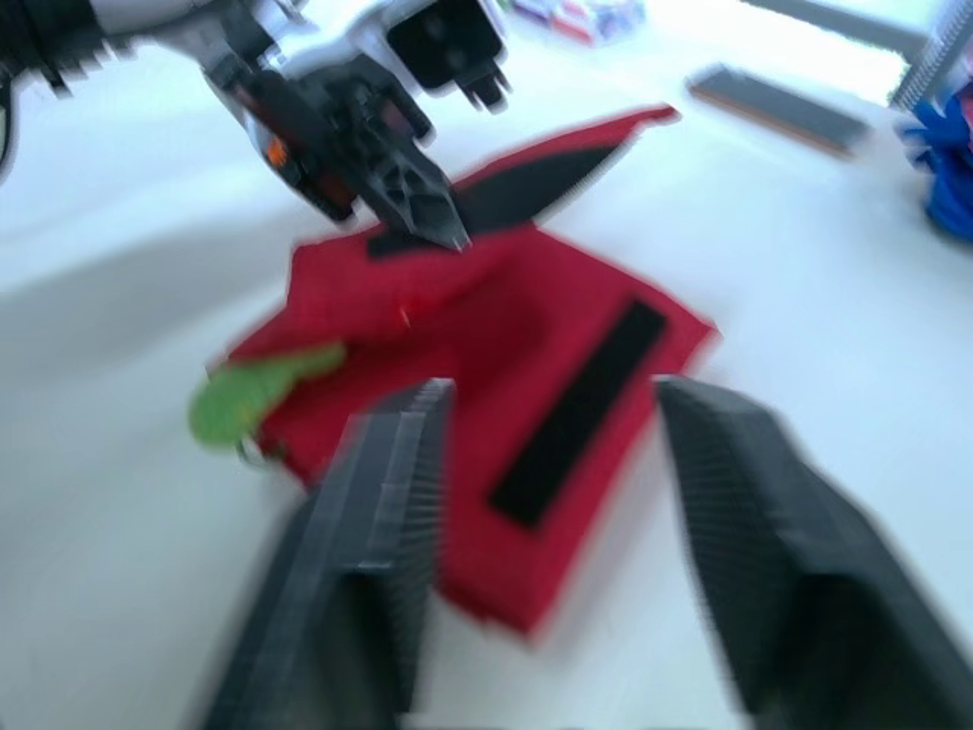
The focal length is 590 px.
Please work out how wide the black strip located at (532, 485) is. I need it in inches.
0.7 inches.

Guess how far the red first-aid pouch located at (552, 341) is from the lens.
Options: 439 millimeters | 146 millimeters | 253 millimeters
253 millimeters

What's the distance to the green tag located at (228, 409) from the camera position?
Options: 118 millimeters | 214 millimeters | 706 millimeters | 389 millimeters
214 millimeters

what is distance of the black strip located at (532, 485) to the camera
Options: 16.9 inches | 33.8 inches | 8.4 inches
8.4 inches

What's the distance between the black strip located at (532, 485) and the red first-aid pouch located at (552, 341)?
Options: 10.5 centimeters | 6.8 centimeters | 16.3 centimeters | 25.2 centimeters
6.8 centimeters

